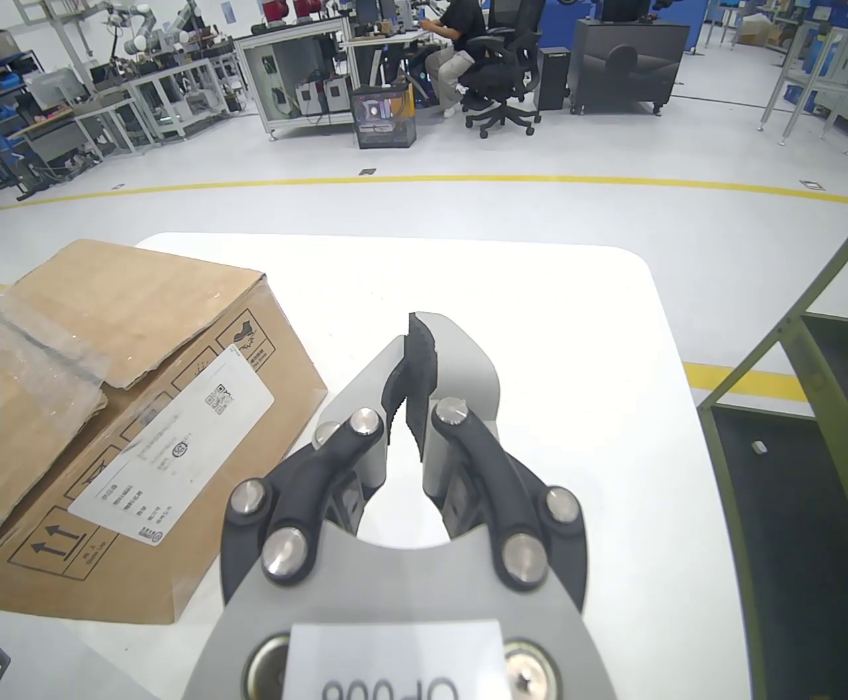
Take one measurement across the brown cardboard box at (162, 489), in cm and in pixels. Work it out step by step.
Real size ≈ 30.3 cm
Endpoints: (162, 254), (162, 622)
Size in pixels = 622 − 254 = 368 px
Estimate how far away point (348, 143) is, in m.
2.773
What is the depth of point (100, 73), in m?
3.502
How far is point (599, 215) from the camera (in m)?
1.673
